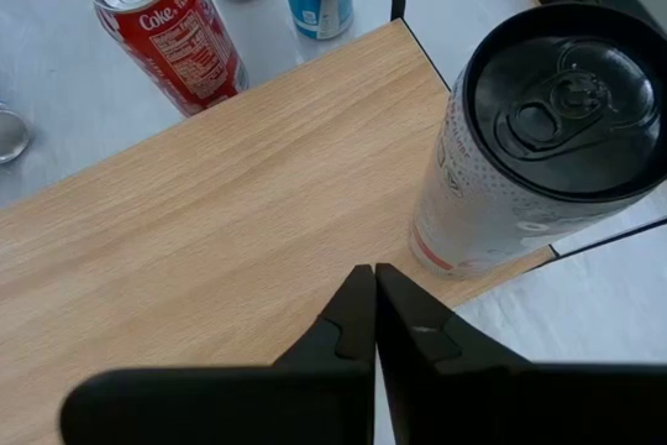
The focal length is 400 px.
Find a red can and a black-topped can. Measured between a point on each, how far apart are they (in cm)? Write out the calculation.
Red can: at (168, 31), depth ≈ 22.8 cm
Black-topped can: at (570, 129), depth ≈ 10.3 cm
Offset across the image ≈ 17.8 cm
Depth offset = 22.8 - 10.3 = 12.5 cm
Total distance = sqrt(offset across the image^2 + depth offset^2) = sqrt(17.8^2 + 12.5^2) = 21.8 cm
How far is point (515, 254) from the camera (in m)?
0.150
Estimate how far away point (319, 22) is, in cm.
32.2
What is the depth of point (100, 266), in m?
0.265
